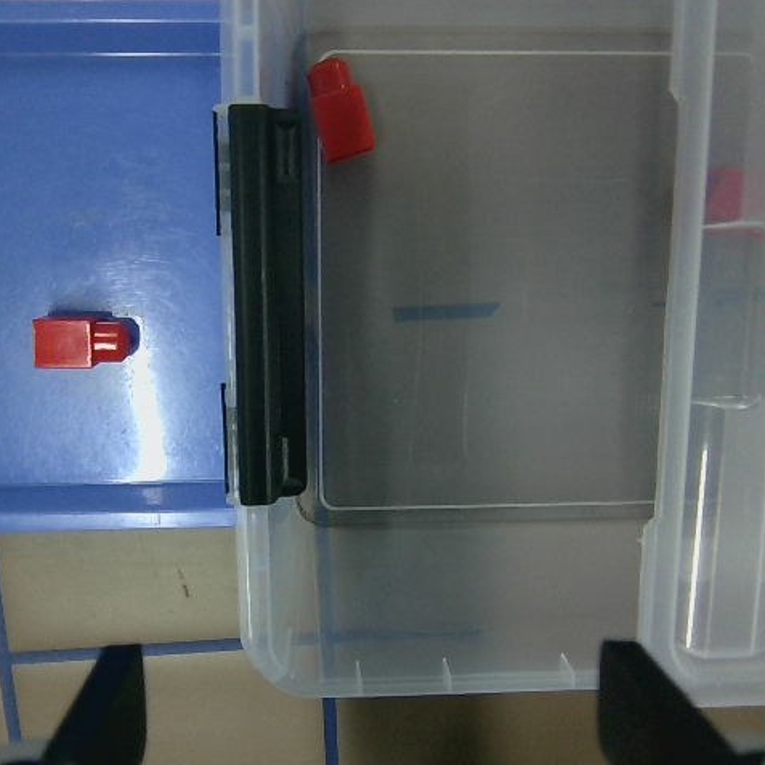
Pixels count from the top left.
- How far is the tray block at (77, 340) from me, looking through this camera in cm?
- 47.8cm
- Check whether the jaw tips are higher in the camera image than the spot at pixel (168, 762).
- Yes
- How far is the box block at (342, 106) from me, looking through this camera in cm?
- 45.0cm
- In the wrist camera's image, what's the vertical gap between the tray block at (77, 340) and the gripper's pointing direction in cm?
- Up by 5.1cm
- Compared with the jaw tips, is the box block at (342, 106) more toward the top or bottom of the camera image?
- Top
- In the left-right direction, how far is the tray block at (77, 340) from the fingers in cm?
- Left by 16.7cm
